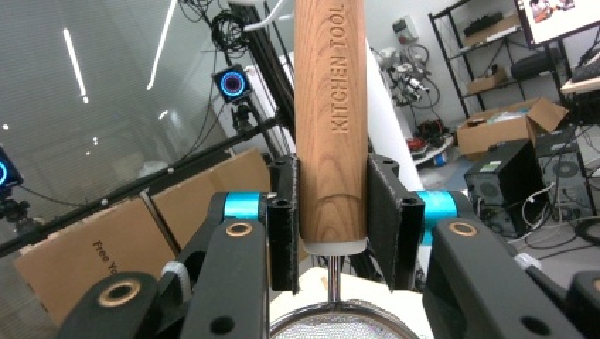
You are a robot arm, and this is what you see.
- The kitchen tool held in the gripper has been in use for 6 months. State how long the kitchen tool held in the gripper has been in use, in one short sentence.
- The kitchen tool has been in use for 6 months.
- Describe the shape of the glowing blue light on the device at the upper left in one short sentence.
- The glowing blue light is shaped like a ring.
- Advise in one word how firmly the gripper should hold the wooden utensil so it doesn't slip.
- Firmly
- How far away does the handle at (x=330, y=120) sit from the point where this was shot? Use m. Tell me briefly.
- I'd say 0.10 m.
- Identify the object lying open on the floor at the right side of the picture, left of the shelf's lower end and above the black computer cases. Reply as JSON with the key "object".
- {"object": "cardboard box"}
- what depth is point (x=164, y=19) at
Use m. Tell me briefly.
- I'd estimate 2.68 m.
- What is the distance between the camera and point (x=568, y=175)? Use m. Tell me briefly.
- Estimated at 1.30 m.
